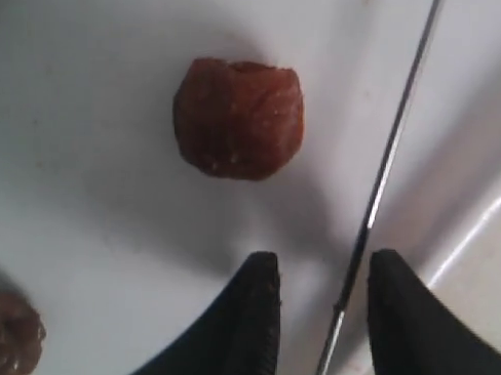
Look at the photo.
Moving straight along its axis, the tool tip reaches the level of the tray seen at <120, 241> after 0.8 cm.
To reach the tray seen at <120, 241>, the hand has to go left.
